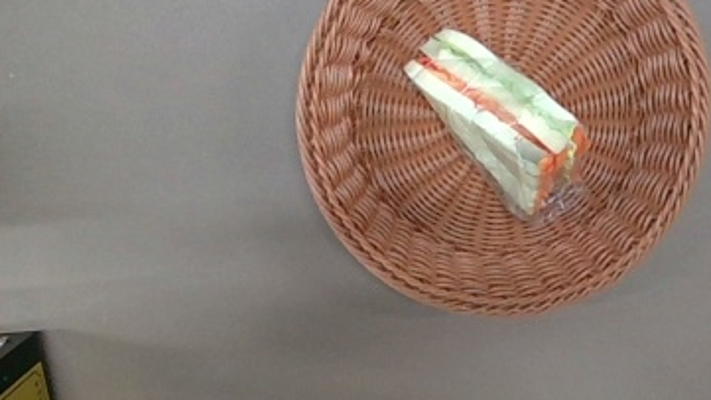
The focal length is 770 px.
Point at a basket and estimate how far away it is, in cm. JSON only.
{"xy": [377, 219], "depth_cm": 57.8}
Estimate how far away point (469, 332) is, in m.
0.628
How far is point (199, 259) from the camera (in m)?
0.613
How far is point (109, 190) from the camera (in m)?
0.601
